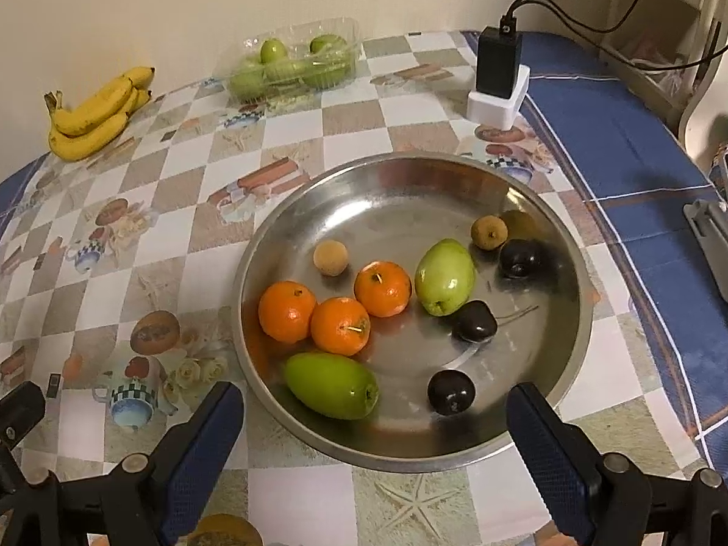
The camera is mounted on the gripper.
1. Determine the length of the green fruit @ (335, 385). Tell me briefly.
Roughly 56 millimeters.
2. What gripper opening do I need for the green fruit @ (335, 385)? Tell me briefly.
Something like 34 millimeters.
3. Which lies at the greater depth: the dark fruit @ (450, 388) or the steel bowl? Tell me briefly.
Probably the steel bowl.
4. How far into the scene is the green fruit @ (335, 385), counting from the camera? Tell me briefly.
Somewhere near 200 millimeters.
